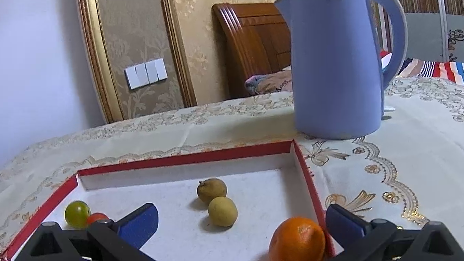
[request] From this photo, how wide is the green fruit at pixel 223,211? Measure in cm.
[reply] 2.7
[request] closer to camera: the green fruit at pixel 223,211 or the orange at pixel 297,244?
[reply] orange
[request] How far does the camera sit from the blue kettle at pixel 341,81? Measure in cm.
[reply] 33.3
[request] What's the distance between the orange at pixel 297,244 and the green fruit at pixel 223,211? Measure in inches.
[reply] 3.5
